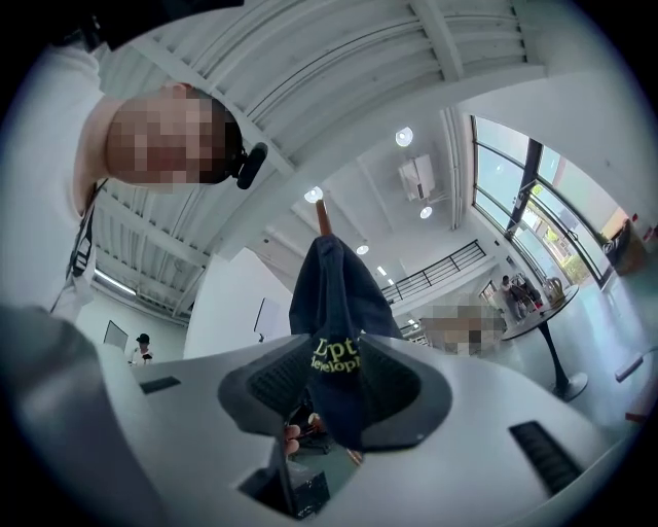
Input: Measure the surface at (440, 288) to the surface at (411, 258), straight line.
A: 1.89 meters
B: 3.08 meters
C: 1.15 meters
D: 5.04 meters
Output: A
Input: Measure the surface at (425, 171) to the surface at (401, 187), straight line.
A: 0.52 meters
B: 0.36 meters
C: 1.08 meters
D: 0.75 meters
Output: C
Input: Measure the surface at (447, 254) to the surface at (186, 238), straight line.
A: 4.00 meters
B: 8.19 meters
Output: B
